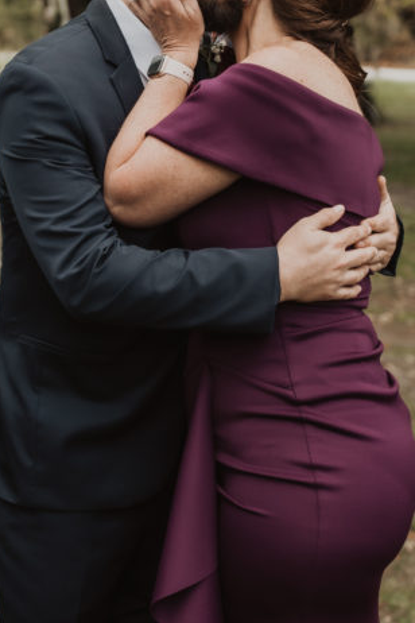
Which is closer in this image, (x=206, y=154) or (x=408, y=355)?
(x=206, y=154)

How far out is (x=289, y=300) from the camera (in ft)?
5.98

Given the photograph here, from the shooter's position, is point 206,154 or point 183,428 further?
point 183,428

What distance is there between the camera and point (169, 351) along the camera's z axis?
2091 mm

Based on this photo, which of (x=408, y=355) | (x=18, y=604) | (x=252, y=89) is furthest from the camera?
(x=408, y=355)

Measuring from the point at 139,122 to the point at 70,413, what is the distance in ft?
1.81

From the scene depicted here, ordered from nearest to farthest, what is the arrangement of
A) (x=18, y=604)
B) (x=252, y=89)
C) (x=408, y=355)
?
(x=252, y=89) < (x=18, y=604) < (x=408, y=355)

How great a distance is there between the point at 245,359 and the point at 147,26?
619 millimetres

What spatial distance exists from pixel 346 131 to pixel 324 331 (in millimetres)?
343

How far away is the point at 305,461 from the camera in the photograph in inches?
71.4

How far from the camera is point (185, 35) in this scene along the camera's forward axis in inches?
74.0

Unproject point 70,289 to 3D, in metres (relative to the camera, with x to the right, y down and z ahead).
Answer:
(-0.23, -0.04, 1.80)

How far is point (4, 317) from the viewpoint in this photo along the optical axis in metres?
2.08

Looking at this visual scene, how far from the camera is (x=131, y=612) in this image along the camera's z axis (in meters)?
2.27

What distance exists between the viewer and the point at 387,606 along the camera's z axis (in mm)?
3689

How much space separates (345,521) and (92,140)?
0.77 m

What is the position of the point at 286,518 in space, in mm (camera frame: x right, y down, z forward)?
(128, 335, 1824)

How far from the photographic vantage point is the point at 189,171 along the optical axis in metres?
1.77

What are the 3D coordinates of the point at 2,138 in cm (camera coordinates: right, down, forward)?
(-36, -31, 189)

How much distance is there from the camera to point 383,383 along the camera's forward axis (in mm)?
1919

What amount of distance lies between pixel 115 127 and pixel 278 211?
328 millimetres

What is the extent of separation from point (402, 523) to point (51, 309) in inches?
28.3
